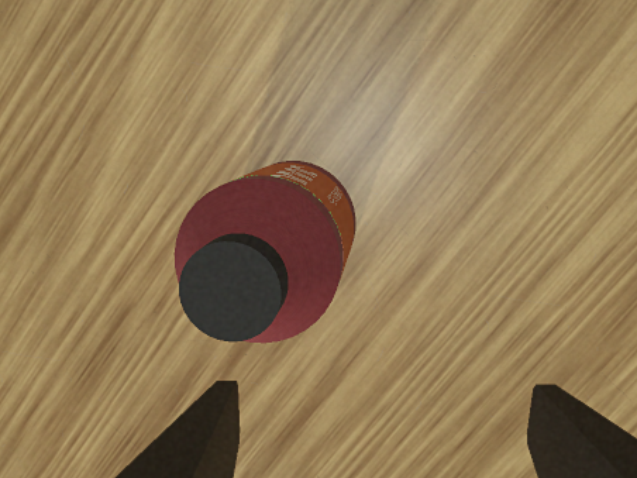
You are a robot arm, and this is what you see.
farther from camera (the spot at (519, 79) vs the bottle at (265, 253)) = spot at (519, 79)
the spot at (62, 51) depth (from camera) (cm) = 30.4
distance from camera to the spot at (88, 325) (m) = 0.329
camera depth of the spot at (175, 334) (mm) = 324
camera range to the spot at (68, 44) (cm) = 30.3
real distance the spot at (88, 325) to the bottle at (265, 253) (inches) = 7.0
